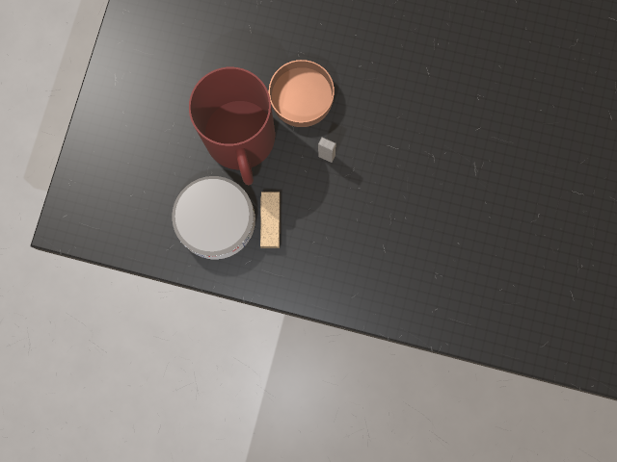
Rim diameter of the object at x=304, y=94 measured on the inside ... 6.8 centimetres
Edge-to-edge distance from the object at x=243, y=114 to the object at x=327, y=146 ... 5.0 centimetres
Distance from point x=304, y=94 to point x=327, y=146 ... 9.0 centimetres
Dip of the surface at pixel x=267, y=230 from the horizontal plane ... 0°
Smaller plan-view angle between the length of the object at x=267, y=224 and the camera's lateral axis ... 90°
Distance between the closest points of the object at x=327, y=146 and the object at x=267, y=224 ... 5.9 centimetres
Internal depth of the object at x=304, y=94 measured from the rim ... 1.8 centimetres
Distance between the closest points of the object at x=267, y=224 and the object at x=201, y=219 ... 0.6 centimetres
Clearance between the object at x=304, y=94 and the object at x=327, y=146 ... 2.8 centimetres
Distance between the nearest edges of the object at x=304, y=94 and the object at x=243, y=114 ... 0.6 centimetres
